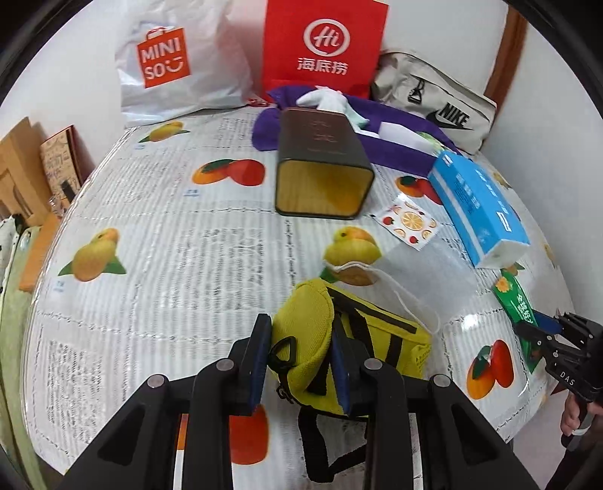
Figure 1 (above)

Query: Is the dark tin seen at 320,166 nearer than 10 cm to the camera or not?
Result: No.
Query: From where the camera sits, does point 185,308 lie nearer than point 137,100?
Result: Yes.
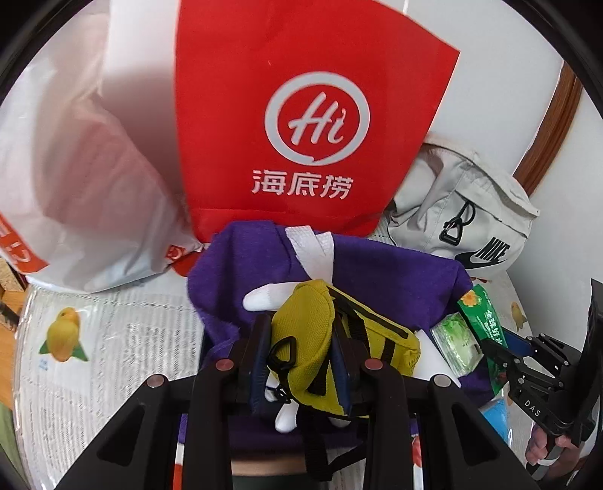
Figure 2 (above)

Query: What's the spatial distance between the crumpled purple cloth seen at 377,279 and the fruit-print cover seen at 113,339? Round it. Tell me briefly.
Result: Approximately 30 cm.
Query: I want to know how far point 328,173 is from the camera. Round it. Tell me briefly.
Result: Close to 20 cm.
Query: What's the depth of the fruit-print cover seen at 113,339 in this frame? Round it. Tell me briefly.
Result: Roughly 17 cm from the viewpoint.
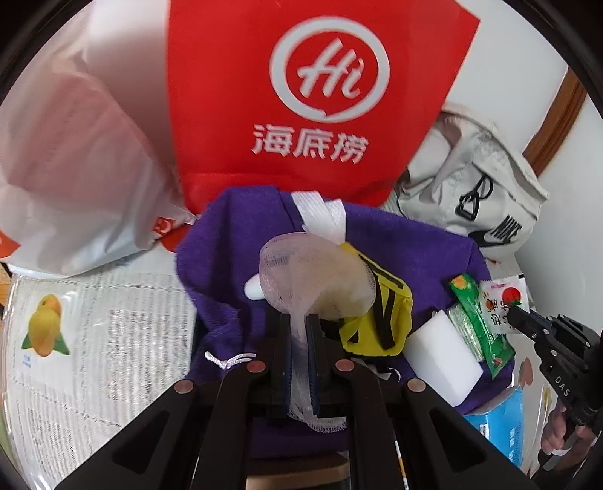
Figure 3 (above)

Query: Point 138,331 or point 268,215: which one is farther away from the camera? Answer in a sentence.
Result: Point 268,215 is further.
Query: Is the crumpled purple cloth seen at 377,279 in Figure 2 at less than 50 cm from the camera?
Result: Yes.
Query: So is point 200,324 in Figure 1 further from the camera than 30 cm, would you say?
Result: No.
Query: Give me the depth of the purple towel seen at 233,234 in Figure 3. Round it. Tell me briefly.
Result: Close to 19 cm.
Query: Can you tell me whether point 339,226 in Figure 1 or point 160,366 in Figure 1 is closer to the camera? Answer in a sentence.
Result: Point 160,366 in Figure 1 is closer.
